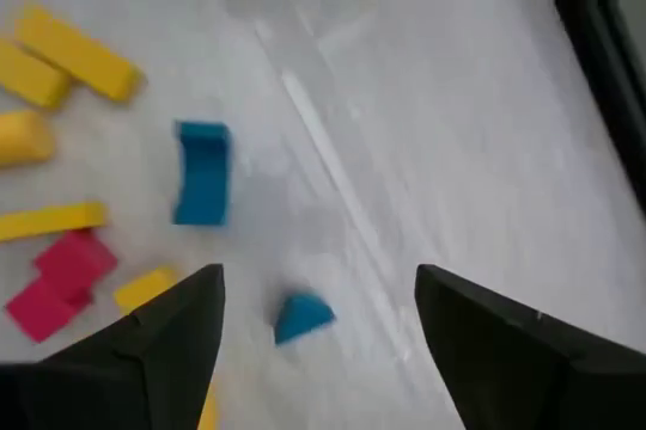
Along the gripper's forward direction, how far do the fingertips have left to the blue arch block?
14.3 cm
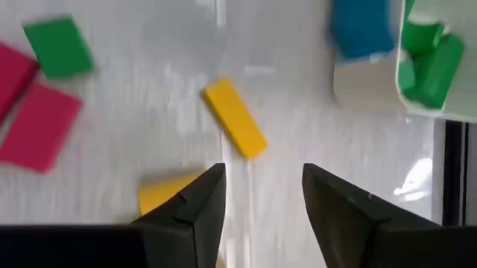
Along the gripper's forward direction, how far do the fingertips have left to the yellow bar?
11.2 cm
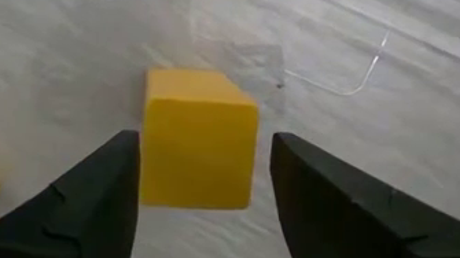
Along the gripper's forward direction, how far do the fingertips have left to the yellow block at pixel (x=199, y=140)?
1.2 cm
